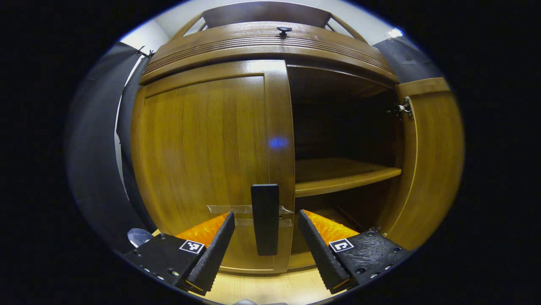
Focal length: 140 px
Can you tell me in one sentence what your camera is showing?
A fisheye view shows a gripper with black and orange fingers in front of a brown wooden cabinet, whose left door is shut and whose right door is open onto a dark interior with a shelf.

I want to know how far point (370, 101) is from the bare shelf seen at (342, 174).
approx. 25.5 cm

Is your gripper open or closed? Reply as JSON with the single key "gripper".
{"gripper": "open"}

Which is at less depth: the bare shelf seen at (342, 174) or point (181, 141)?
point (181, 141)

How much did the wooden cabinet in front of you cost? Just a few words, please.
Can't tell from a photo.

